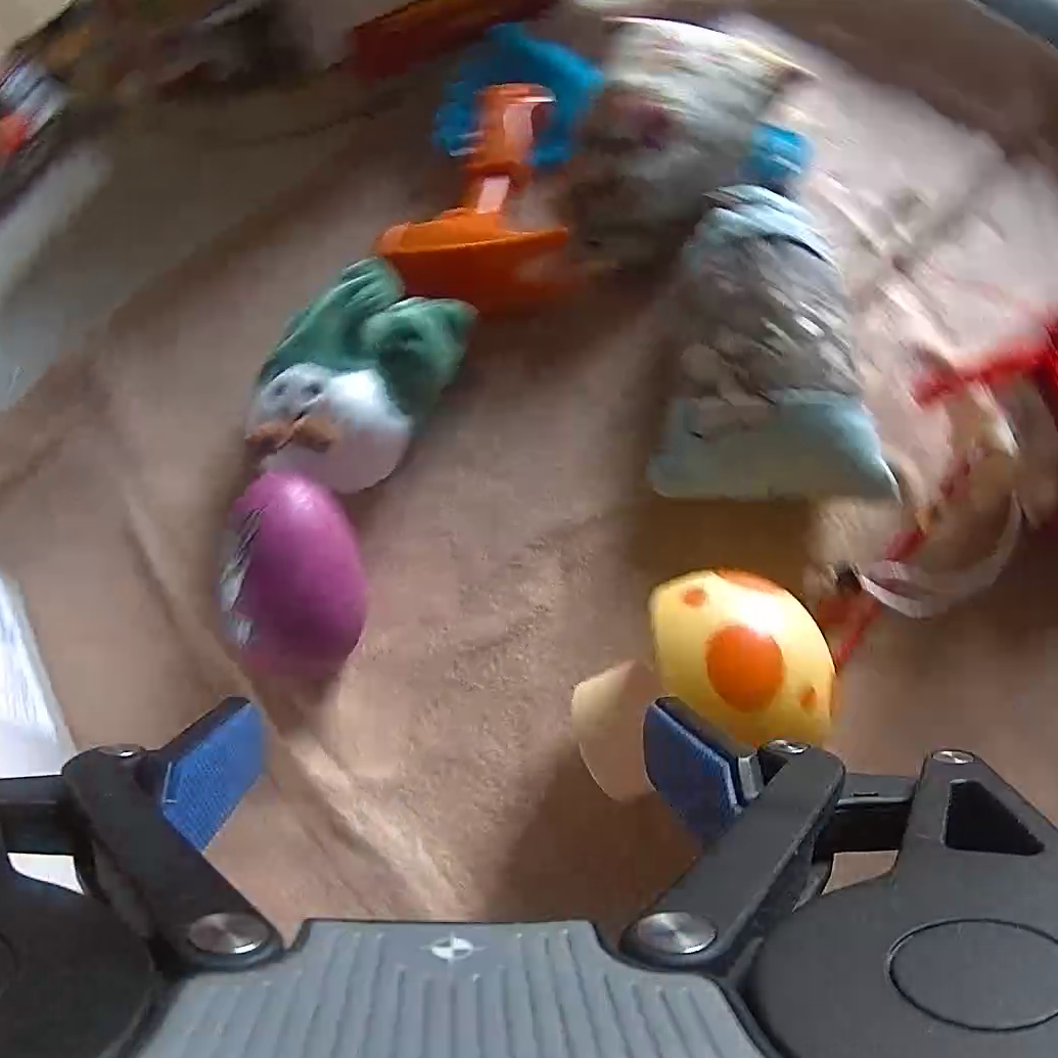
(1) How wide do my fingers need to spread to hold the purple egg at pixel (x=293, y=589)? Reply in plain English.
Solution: It measures about 1.8 inches.
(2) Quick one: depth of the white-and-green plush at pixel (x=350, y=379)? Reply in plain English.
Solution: I'd estimate 9.6 inches.
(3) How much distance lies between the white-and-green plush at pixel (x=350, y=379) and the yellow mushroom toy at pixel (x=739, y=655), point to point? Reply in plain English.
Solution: Best guess: 5.8 inches.
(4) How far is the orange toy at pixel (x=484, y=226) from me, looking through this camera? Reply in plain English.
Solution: About 11.2 inches from the camera.
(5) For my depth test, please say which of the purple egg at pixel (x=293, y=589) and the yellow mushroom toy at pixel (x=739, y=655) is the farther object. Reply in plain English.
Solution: It's the purple egg.
